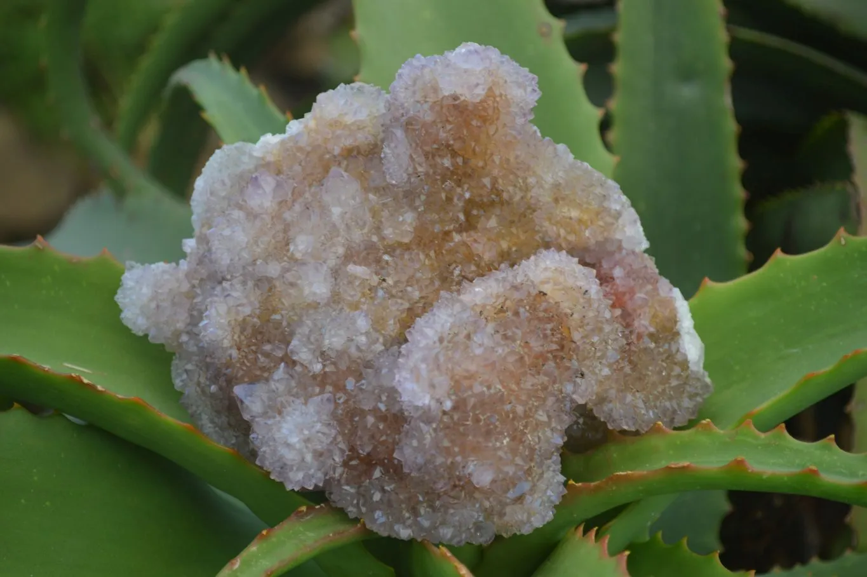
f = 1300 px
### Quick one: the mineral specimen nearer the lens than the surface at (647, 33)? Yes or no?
yes

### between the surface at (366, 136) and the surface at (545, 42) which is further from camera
That's the surface at (545, 42).

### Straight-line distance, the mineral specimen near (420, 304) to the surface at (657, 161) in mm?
It comes to 120 mm.

